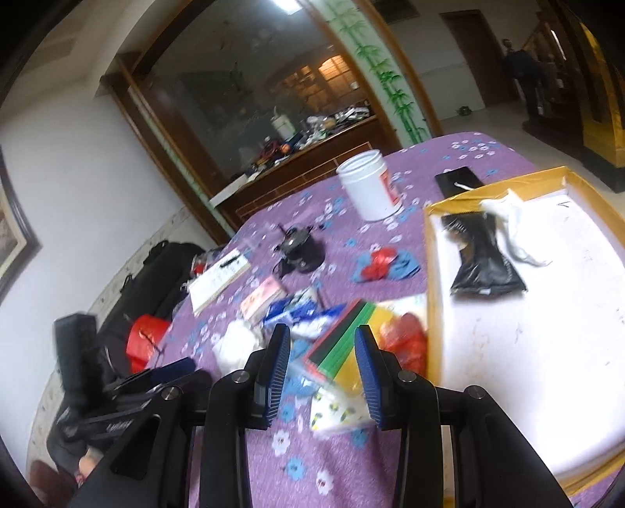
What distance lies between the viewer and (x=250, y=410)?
7.2 centimetres

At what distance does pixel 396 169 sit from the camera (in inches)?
21.36

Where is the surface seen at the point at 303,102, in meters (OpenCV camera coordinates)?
(-0.088, -0.962, 1.151)

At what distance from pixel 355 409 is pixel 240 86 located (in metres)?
1.640

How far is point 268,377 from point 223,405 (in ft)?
0.072

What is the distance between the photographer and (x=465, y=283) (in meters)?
0.188

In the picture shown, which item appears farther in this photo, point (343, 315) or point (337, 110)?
point (337, 110)

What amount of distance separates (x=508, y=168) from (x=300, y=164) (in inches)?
43.04

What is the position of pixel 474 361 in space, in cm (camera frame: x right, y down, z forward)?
(12.6, 7.5, 15.4)

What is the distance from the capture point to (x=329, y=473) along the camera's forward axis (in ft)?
0.469

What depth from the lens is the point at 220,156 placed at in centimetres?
150.2

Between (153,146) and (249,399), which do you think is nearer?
(249,399)

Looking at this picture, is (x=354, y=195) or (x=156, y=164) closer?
(x=354, y=195)

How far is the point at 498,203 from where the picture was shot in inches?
8.25

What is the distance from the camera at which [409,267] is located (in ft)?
0.868

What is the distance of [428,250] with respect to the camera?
223 millimetres

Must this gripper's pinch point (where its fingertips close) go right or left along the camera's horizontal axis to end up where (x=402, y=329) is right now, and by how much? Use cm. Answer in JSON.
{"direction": "right", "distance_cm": 6.5}

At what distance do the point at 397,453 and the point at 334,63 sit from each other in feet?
4.890

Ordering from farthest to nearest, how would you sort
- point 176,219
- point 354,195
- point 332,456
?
point 176,219, point 354,195, point 332,456

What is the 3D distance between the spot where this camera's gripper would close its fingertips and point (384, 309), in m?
0.097

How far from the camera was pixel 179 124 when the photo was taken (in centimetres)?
130.1

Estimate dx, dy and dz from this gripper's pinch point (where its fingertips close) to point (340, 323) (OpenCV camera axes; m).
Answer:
(0.018, 0.009, 0.070)

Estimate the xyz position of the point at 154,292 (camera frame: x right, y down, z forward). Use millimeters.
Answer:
(-1002, 142, 1218)

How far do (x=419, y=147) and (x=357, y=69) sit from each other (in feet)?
2.306

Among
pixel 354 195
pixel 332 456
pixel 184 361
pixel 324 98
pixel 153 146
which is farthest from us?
pixel 153 146

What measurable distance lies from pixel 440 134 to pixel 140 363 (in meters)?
1.830

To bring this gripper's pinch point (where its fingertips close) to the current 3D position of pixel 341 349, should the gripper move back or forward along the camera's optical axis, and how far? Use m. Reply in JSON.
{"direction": "forward", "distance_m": 0.052}
